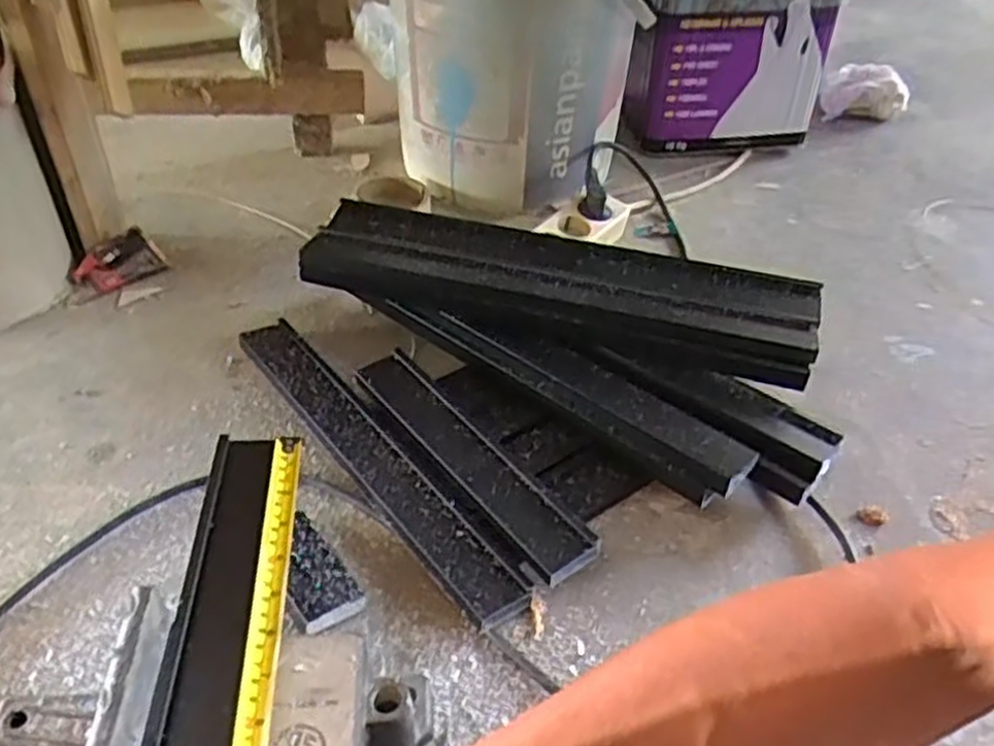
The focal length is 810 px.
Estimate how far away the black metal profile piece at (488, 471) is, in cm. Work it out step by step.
Edge pixels: (382, 359), (578, 570)
Real size ≈ 22.8 cm
Size in pixels = √((578 - 382)² + (570 - 359)²) = 288 px
Depth = focal length × real size / size in pixels = 810 × 22.8 / 288 = 64.1 cm
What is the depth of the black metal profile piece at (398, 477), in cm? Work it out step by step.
Edge pixels: (258, 330), (510, 617)
Real size ≈ 31.4 cm
Size in pixels = √((510 - 258)² + (617 - 330)²) = 382 px
Depth = focal length × real size / size in pixels = 810 × 31.4 / 382 = 66.6 cm
